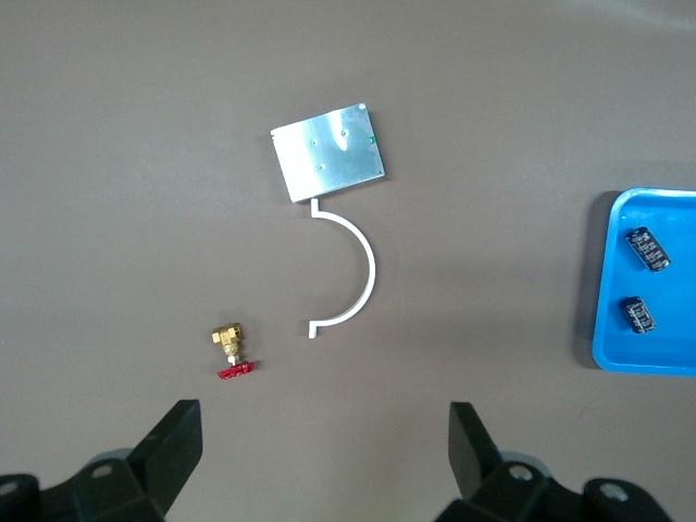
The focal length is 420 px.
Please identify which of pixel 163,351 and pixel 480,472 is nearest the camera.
pixel 480,472
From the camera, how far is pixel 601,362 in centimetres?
60.1
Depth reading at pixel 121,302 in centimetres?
61.8
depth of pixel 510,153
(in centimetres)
59.5
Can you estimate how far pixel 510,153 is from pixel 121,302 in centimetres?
60.5
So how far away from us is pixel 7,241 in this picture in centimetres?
60.6
